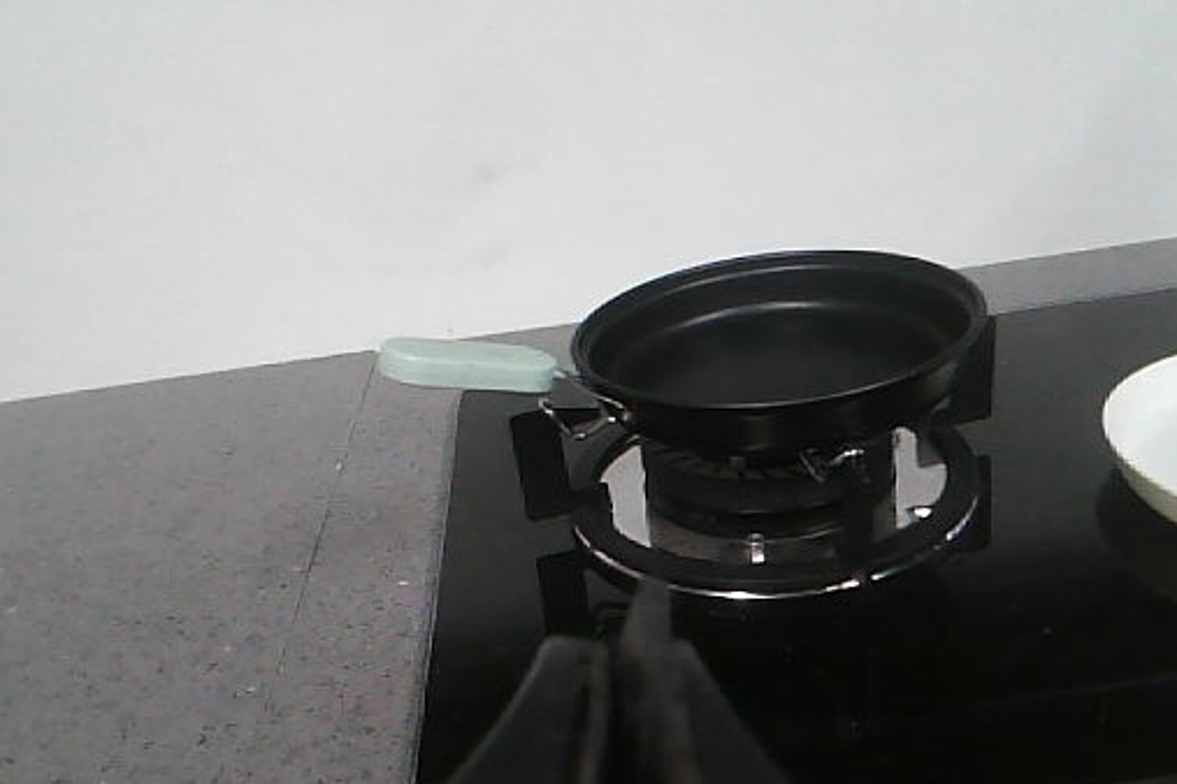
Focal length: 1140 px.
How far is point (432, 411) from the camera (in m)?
0.653
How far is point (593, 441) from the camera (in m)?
0.534
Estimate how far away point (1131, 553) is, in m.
0.440
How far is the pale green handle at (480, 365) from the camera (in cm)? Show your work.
Real size ≈ 6.4 cm
Opposite edges: (379, 359), (557, 370)
Size in pixels = √((557 − 379)² + (370 − 359)²) = 178 px
Depth = focal length × real size / size in pixels = 1140 × 6.4 / 178 = 41.0 cm
